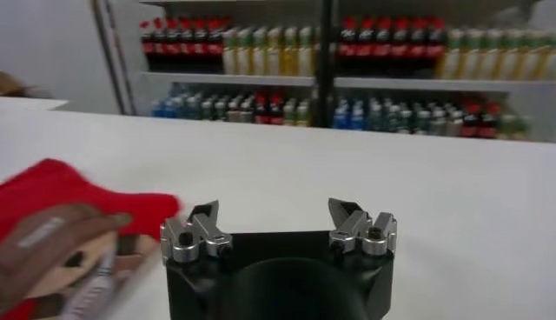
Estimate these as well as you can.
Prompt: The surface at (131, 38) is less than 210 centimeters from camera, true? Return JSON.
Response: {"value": true}

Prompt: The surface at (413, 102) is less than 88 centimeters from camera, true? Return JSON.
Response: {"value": false}

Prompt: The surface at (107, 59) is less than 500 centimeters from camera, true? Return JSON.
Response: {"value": true}

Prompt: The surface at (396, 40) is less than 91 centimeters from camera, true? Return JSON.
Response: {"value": false}

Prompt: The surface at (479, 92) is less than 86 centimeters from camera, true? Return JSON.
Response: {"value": false}

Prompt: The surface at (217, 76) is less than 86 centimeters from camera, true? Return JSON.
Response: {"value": false}

